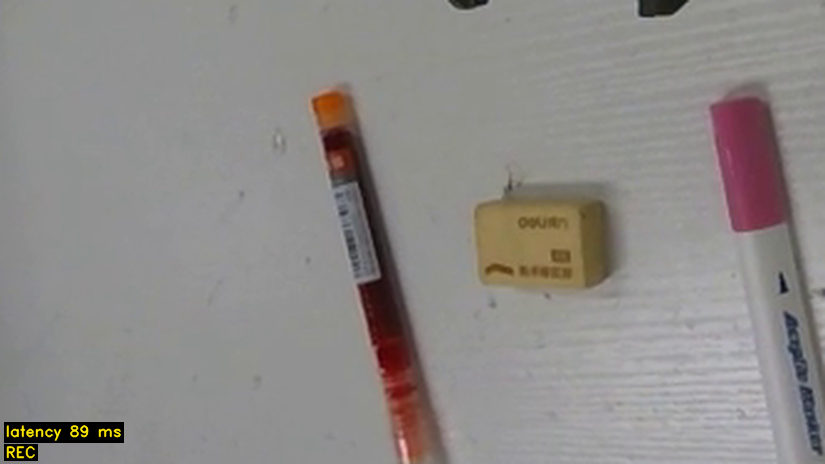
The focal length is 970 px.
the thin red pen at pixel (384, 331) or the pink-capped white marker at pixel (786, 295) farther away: the thin red pen
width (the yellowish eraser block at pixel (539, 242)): 2.3 centimetres
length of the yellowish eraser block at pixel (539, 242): 3.6 centimetres
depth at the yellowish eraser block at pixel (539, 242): 24.8 centimetres
